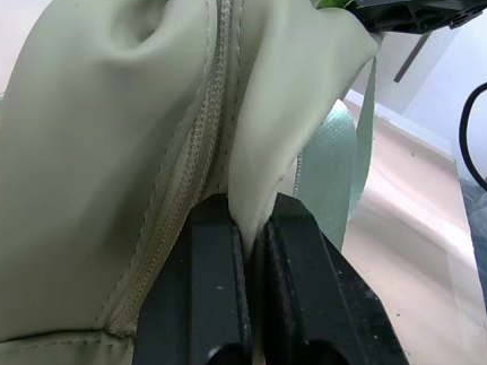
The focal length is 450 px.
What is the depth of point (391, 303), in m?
0.310
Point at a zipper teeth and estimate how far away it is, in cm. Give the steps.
Position in the image: (197, 167)
Edge pixels: (126, 333), (224, 85)
Apparent size = sqrt((224 - 126)^2 + (333 - 85)^2) = 267 px
Actual size: about 6.0 cm
Distance from the camera = focal length * actual size / apparent size = 450 * 6.0 / 267 = 10.1 cm
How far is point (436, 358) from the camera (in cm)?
28.0
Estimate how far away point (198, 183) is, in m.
0.094
